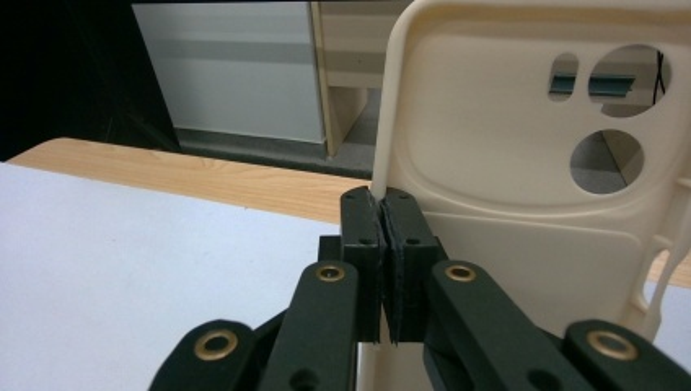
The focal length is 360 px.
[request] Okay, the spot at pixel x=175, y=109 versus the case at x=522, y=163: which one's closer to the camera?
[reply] The case at x=522, y=163.
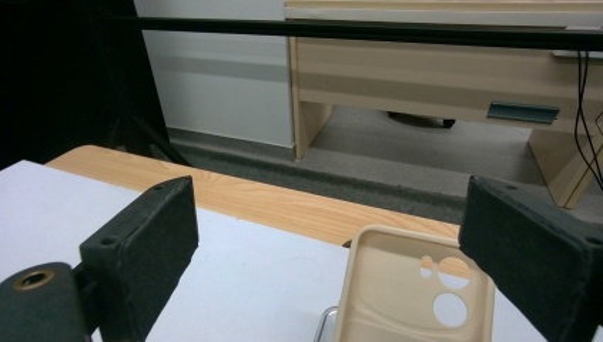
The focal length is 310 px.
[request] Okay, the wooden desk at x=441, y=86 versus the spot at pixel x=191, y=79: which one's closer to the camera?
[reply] The wooden desk at x=441, y=86.
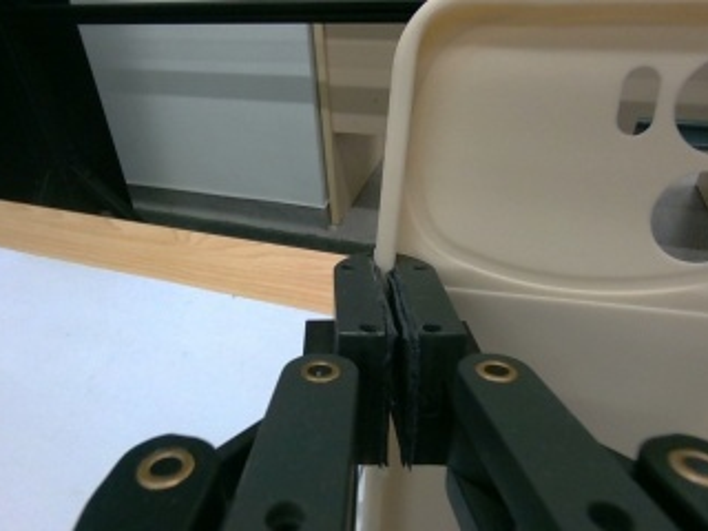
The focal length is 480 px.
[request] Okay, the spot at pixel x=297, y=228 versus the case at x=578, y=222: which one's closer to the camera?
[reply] The case at x=578, y=222.
